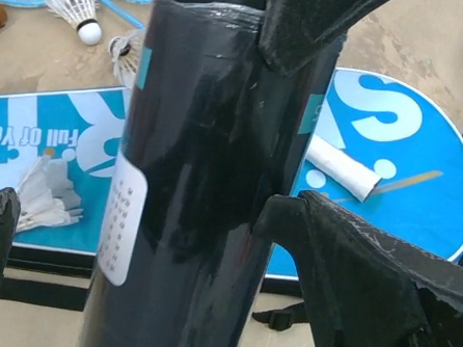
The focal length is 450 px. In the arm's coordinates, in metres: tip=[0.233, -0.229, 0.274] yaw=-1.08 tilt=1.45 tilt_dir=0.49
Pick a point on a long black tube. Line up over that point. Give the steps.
Long black tube: at (222, 115)
Going straight down, the gripper lands at: (161, 200)
Gap right in the image ≈ 0.018 m
Gap up in the image ≈ 0.011 m
Image right, in the arm's axes = (cos(yaw), sin(yaw)) = (cos(-1.08), sin(-1.08)) = (0.471, -0.882)
Image up, in the arm's axes = (-sin(yaw), cos(yaw)) = (0.882, 0.471)
Move = gap right × image right + gap up × image up = 0.018 × (0.471, -0.882) + 0.011 × (0.882, 0.471) = (0.018, -0.011) m
Goal = tip + move = (0.233, -0.229) + (0.018, -0.011) = (0.251, -0.240) m
Length of the move = √(0.018² + (-0.011)²) = 0.021 m
Lined up before the move (within 0.02 m)? 0.021 ≥ 0.02, so no
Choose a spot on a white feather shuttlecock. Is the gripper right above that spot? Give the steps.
White feather shuttlecock: at (45, 190)
Going straight down, the gripper lands at: (161, 200)
Gap right in the image ≈ -0.106 m
Gap up in the image ≈ 0.102 m
Image right, in the arm's axes = (cos(yaw), sin(yaw)) = (cos(-1.08), sin(-1.08)) = (0.471, -0.882)
Image up, in the arm's axes = (-sin(yaw), cos(yaw)) = (0.882, 0.471)
Move = gap right × image right + gap up × image up = -0.106 × (0.471, -0.882) + 0.102 × (0.882, 0.471) = (0.040, 0.142) m
Goal = tip + move = (0.233, -0.229) + (0.040, 0.142) = (0.273, -0.087) m
Length of the move = √(0.040² + 0.142²) = 0.148 m
Lined up (within 0.02 m)? 0.148 ≥ 0.02, so no
